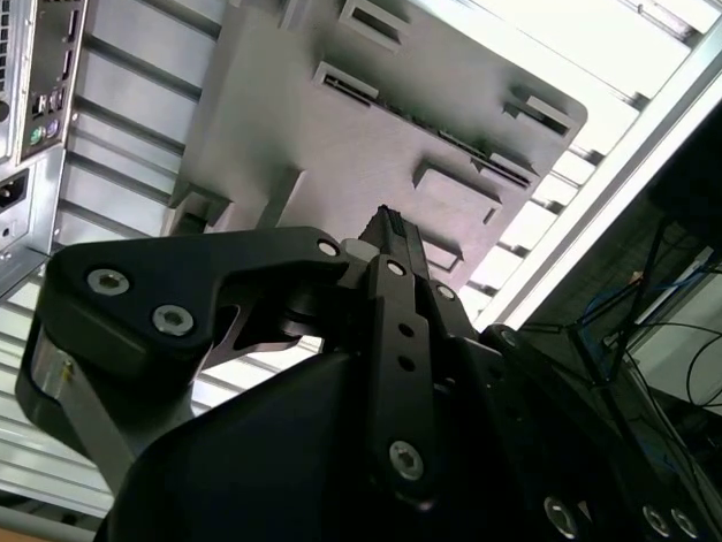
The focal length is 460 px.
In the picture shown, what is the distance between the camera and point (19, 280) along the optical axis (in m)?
0.310

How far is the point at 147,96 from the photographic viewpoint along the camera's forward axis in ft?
0.925

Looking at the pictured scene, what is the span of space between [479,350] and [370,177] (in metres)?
0.215

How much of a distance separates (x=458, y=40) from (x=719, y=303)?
1.285m

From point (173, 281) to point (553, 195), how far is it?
0.935 ft

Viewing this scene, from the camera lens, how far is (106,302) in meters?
0.071

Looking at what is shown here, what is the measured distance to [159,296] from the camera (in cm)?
7.7

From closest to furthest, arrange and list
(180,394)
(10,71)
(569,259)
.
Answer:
1. (180,394)
2. (10,71)
3. (569,259)

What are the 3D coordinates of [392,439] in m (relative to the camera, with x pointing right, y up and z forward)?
(0.005, -0.025, 0.067)

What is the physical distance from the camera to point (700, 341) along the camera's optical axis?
4.100 feet

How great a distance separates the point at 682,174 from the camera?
42.14 inches

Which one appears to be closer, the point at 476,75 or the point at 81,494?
the point at 476,75

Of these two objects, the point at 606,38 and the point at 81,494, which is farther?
the point at 81,494

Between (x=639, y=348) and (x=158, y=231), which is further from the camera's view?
(x=639, y=348)

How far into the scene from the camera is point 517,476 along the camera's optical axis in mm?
69

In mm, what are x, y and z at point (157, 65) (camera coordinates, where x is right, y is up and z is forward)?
(-123, 125, 271)

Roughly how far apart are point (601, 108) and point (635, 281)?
1163 millimetres

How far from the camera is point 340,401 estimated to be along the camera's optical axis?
79 mm

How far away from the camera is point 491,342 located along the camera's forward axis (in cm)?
11.4

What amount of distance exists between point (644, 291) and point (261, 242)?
1.297 m

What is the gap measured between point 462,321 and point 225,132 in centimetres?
22.7

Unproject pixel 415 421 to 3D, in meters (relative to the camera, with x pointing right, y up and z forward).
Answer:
(0.009, -0.024, 0.072)

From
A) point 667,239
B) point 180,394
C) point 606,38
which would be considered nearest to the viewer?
point 180,394
